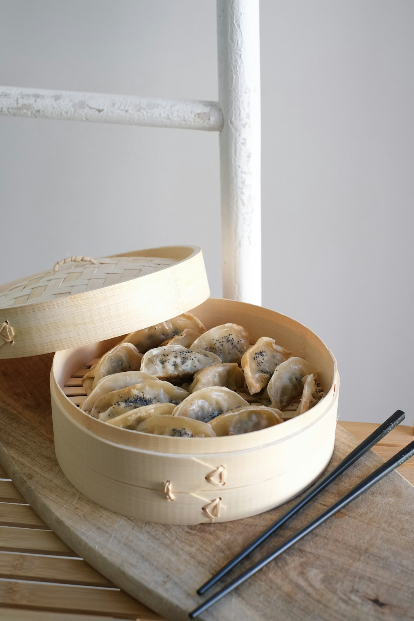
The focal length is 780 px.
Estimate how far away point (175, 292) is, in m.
0.673
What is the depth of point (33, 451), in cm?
62.9
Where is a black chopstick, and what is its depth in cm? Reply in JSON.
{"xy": [308, 495], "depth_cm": 55.5}
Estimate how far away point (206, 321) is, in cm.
77.1
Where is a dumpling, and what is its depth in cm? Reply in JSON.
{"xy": [136, 398], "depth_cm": 59.3}
